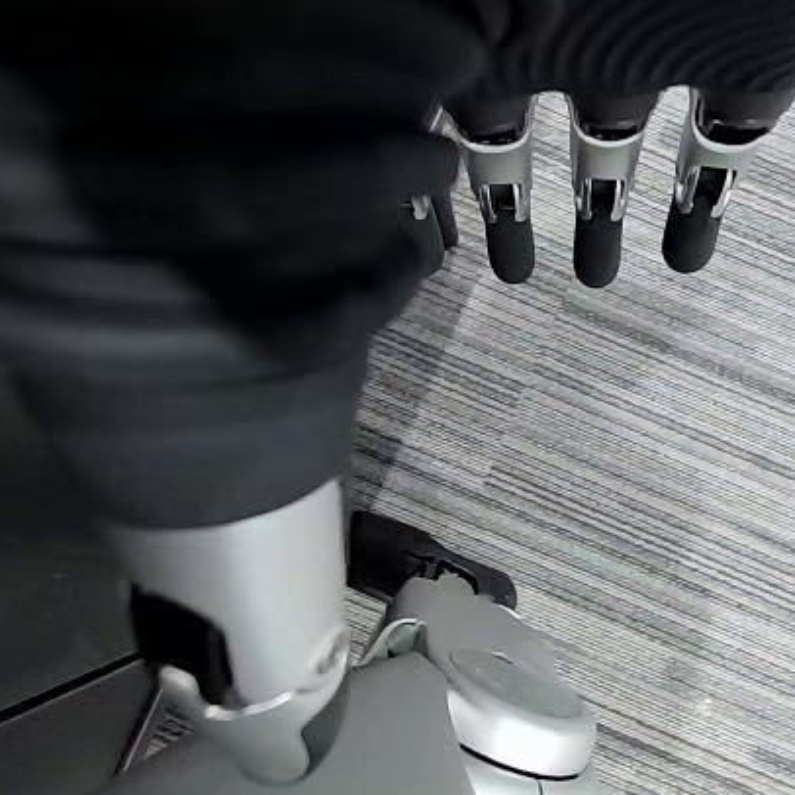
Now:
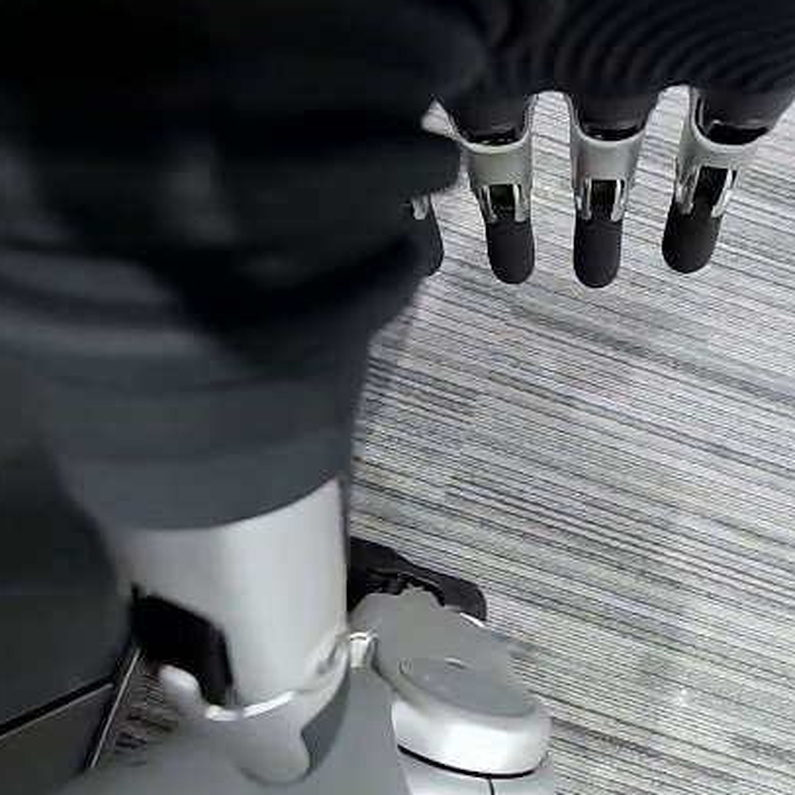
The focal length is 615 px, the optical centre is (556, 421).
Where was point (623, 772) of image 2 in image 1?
[642, 775]
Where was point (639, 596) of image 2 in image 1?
[669, 600]
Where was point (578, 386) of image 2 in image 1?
[623, 386]
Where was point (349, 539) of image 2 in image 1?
[386, 521]
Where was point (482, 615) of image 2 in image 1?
[514, 607]
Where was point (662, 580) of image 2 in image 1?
[694, 587]
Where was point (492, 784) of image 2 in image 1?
[541, 785]
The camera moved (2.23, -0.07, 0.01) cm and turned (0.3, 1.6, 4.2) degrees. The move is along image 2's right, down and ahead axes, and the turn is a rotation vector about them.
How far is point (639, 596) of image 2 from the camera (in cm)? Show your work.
Same point in image 1: (669, 600)
Lens distortion: small
With the camera's turn undone = (669, 600) rotated by (-0.3, -1.6, -4.2) degrees = (664, 594)
Parallax in x = 664 - 639 = 25 px
Pixels from centre = 664 - 556 = 108 px
Depth = (focal length · move right - pixels from centre · move ahead) / parallax = (615 · 2.23 - 108 · 0.01) / 25 = (1371.45 - 1.08) / 25 = 1370.37 / 25 = 54.8 cm
